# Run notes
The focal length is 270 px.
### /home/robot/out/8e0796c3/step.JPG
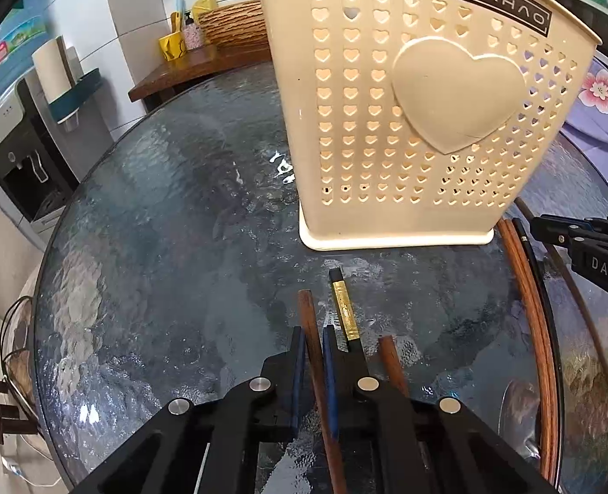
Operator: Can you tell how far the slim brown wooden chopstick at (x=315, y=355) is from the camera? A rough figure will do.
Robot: ~12 centimetres.
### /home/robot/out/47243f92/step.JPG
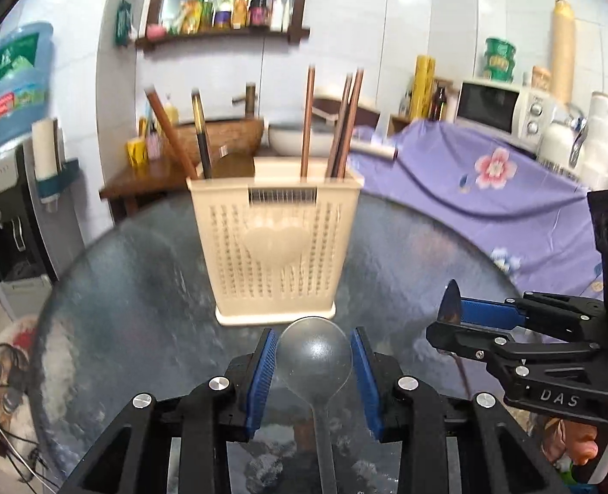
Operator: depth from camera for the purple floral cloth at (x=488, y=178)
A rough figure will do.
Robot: ~71 centimetres.
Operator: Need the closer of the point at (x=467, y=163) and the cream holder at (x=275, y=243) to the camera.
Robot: The cream holder at (x=275, y=243).
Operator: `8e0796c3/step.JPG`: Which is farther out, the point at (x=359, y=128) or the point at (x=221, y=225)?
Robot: The point at (x=221, y=225).
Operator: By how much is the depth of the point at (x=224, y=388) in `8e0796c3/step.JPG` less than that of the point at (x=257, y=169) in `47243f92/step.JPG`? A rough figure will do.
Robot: 14 centimetres.
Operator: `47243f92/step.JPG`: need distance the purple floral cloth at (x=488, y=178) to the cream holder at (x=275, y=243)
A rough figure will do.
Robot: ~84 centimetres.
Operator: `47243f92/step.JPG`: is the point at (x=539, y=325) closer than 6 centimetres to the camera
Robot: No.
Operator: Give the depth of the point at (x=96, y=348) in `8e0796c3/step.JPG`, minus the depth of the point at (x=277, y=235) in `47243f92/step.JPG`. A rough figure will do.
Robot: -9 centimetres.
